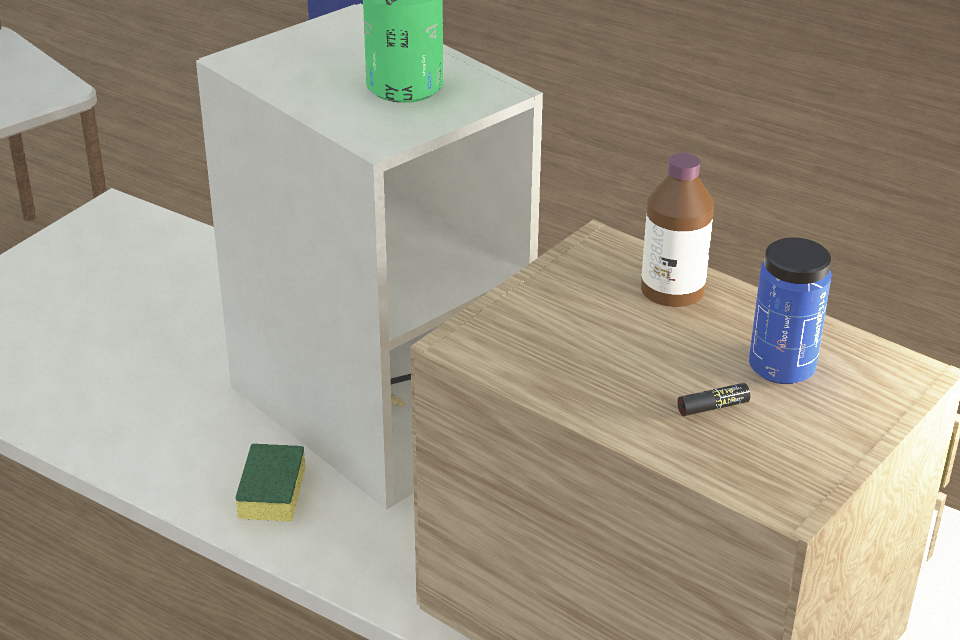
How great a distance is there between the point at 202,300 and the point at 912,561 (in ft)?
3.439

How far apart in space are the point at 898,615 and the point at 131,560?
1432 mm

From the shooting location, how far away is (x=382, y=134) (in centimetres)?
161.4

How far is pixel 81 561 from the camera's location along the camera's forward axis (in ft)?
8.610

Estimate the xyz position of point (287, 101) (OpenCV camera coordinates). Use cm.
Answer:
(-20.5, -23.3, 167.3)

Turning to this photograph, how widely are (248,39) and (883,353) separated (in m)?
3.075

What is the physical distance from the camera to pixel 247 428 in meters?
1.947

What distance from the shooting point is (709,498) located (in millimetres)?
1329

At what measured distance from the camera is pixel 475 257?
1.835m

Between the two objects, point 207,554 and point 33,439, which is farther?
point 33,439

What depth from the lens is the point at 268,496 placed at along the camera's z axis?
179.3cm

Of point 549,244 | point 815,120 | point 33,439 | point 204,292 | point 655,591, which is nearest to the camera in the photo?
point 655,591

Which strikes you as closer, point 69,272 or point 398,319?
point 398,319

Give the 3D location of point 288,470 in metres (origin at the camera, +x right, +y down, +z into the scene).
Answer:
(-0.224, 0.176, 1.830)

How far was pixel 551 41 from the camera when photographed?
428.9cm

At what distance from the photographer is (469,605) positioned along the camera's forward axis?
1.633 metres

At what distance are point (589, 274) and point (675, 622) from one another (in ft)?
1.228

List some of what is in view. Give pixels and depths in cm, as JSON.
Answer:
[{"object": "jar", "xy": [790, 310], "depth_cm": 140.5}, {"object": "sponge", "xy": [270, 482], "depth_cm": 181.3}]
